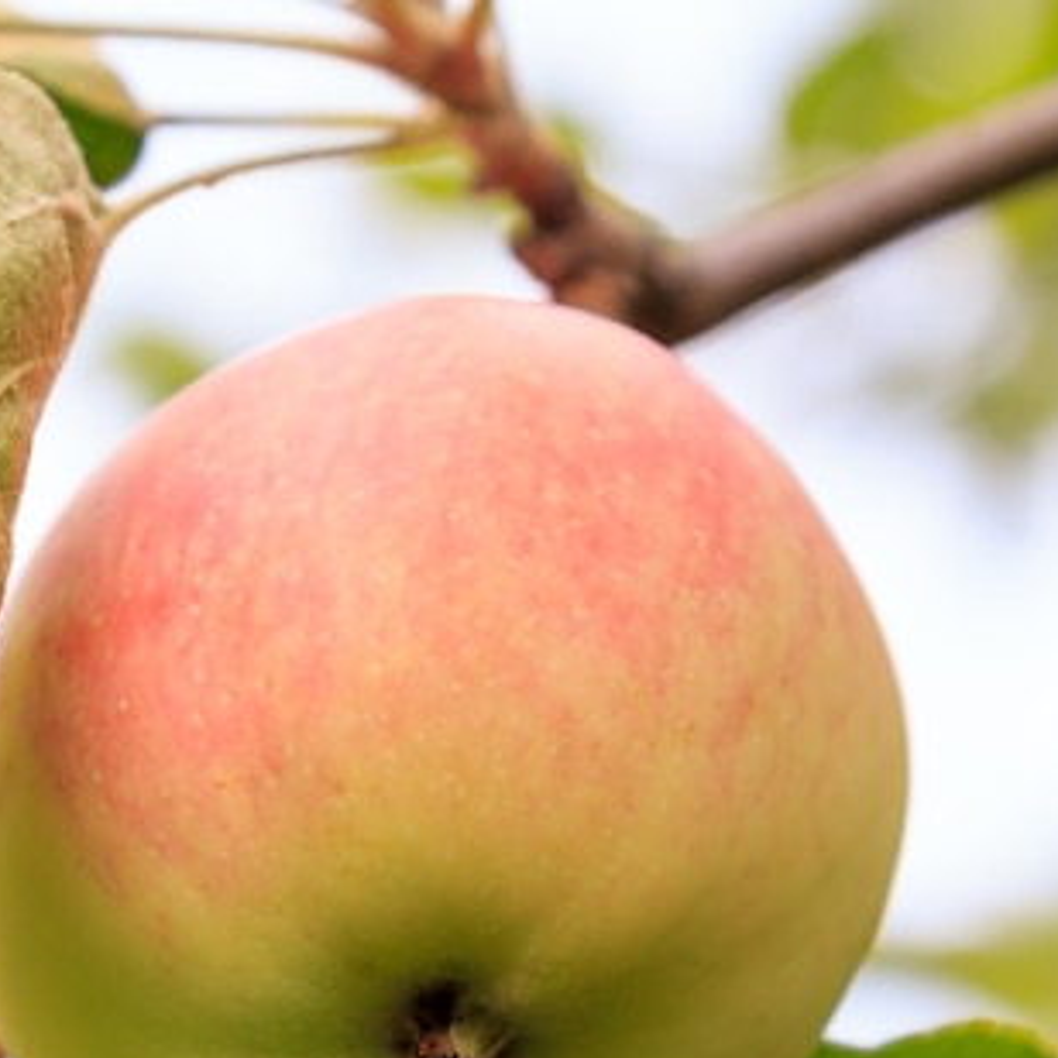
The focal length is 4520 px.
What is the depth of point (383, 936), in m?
0.32
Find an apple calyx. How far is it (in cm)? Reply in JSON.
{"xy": [455, 1049], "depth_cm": 32.5}
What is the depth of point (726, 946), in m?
0.33
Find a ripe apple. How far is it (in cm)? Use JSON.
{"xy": [427, 781], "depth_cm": 31.3}
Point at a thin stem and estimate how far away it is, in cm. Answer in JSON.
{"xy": [266, 163], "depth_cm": 38.3}
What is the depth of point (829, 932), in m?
0.34
